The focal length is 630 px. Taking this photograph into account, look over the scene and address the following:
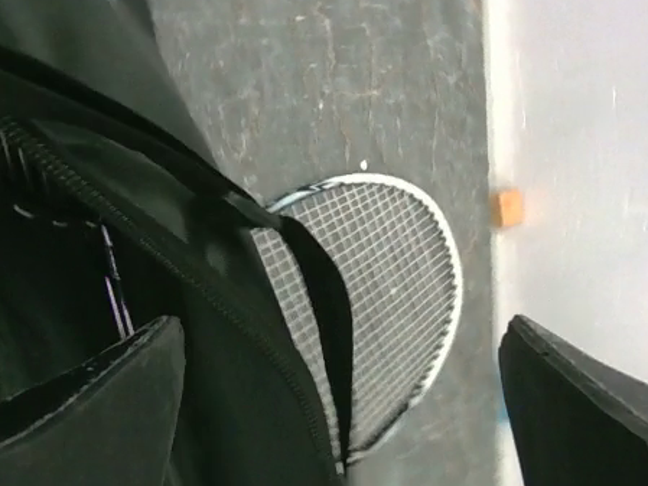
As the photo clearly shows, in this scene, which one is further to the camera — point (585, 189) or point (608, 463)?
point (585, 189)

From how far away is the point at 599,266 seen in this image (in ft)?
1.666

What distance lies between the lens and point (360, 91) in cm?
46.2

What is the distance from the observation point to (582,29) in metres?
0.513

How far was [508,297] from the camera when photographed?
0.566 metres

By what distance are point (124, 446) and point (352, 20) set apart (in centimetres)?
40.4

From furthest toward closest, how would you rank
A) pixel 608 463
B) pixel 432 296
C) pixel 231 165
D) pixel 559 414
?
pixel 432 296 → pixel 231 165 → pixel 559 414 → pixel 608 463

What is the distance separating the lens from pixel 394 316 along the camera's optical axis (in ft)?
1.548

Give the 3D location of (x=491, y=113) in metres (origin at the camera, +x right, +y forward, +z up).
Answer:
(0.152, 0.560, 0.117)

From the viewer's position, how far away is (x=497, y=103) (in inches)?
22.19

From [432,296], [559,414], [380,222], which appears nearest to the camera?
[559,414]

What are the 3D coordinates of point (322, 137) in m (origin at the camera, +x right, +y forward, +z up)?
(0.000, 0.439, 0.073)

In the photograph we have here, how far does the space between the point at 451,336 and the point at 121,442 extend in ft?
1.402

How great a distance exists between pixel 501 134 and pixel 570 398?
49.3cm

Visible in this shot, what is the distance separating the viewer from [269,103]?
1.350ft

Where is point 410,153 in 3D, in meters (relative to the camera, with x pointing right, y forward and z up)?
(0.069, 0.491, 0.070)

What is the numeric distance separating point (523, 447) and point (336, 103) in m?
0.349

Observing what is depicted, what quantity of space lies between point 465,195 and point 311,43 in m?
0.188

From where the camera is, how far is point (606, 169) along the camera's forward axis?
501mm

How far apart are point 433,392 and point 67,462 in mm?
440

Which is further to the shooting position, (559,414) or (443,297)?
(443,297)

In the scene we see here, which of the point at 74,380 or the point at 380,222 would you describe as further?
the point at 380,222

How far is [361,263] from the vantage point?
452mm
